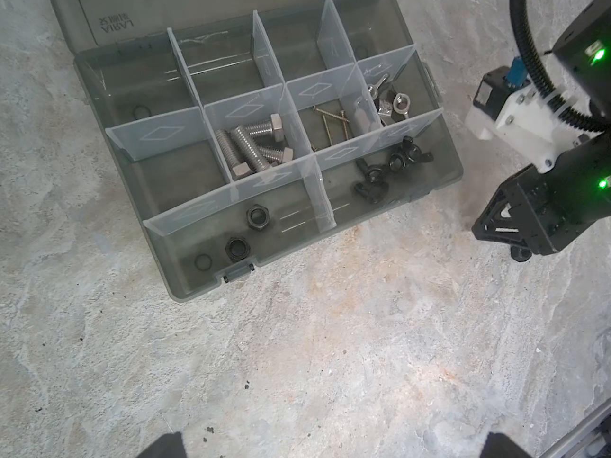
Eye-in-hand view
In a left-right flipped copy of this picture, which side would the lid be on relative to the hex nut at <258, 214>, right or left?
right
Viewing this photo the right way up, on which side of the hex nut at <258, 214> does the lid appear: left or right?
left
